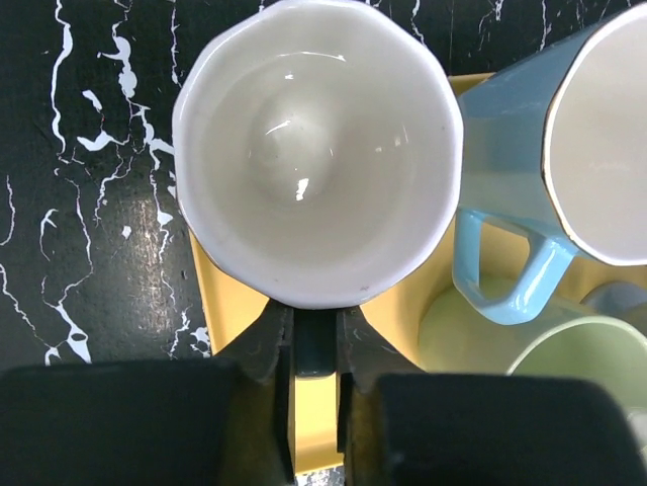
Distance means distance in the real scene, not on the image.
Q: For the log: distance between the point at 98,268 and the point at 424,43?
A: 218 millimetres
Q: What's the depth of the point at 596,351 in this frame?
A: 194 millimetres
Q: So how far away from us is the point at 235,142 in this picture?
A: 128 millimetres
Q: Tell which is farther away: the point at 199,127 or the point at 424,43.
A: the point at 424,43
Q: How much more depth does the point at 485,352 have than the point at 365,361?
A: 97 millimetres
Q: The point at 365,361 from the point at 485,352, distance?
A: 118 millimetres
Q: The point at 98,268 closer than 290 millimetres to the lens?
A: yes
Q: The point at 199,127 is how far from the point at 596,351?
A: 209 millimetres
